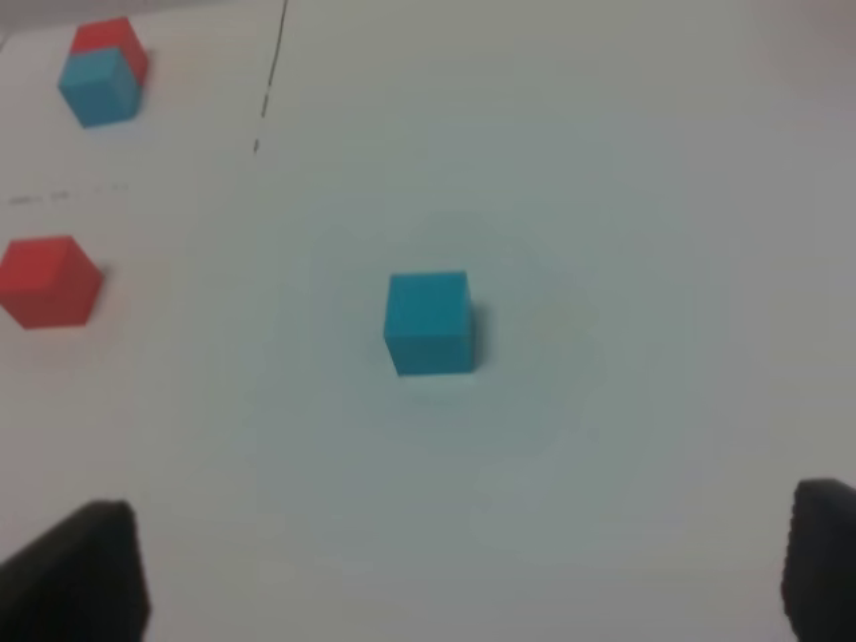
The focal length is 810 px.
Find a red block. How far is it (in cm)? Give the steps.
Pixel: (48, 280)
Endpoints: (51, 237), (51, 325)
Span in pixels = 325 - 237 = 88 px
True span ≈ 5.2 cm
Depth = focal length * true span / span in pixels = 810 * 5.2 / 88 = 47.9 cm
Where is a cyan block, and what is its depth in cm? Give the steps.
Pixel: (430, 310)
Endpoints: (426, 275), (430, 373)
Span in pixels = sqrt((430 - 426)^2 + (373 - 275)^2) = 98 px
True span ≈ 5.2 cm
Depth = focal length * true span / span in pixels = 810 * 5.2 / 98 = 43.0 cm
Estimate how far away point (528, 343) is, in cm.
44.4
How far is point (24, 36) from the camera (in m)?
0.712
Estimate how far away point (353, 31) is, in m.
0.658
